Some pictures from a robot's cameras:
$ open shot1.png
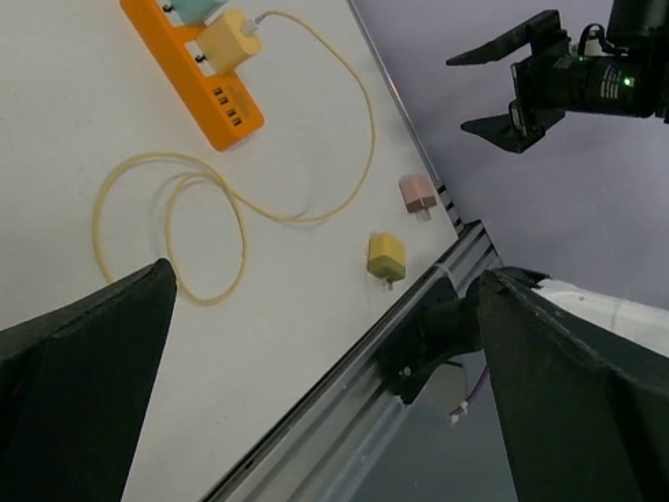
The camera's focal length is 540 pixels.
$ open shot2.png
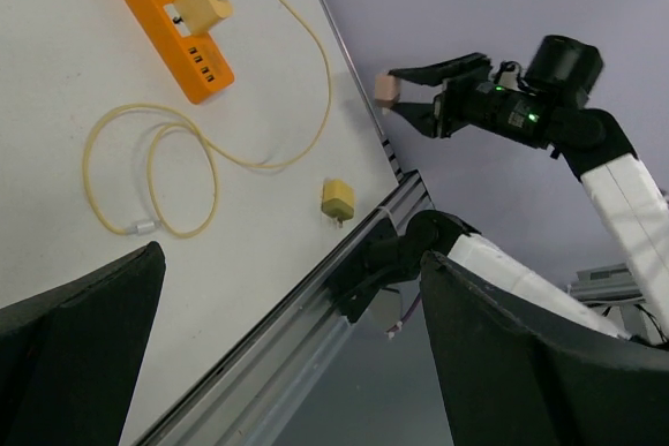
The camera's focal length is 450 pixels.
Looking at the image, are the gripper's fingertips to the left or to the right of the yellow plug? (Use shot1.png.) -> right
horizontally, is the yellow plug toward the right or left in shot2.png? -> left
